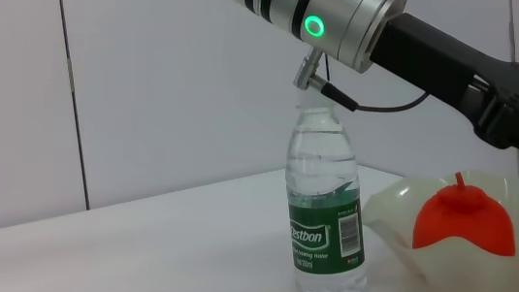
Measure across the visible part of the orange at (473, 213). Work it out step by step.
True size ≈ 7.3 cm
Edge pixels: (421, 209), (509, 217)
Apparent size = √((509 - 421)² + (217 - 209)²) = 88 px
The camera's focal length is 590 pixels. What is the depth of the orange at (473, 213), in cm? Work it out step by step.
Depth = focal length × true size / apparent size = 590 × 7.3 / 88 = 48.9 cm
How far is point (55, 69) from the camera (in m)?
0.797
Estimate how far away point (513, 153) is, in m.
0.658
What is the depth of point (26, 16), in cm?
77.8
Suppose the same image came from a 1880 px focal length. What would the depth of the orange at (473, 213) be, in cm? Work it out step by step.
Depth = focal length × true size / apparent size = 1880 × 7.3 / 88 = 156.0 cm
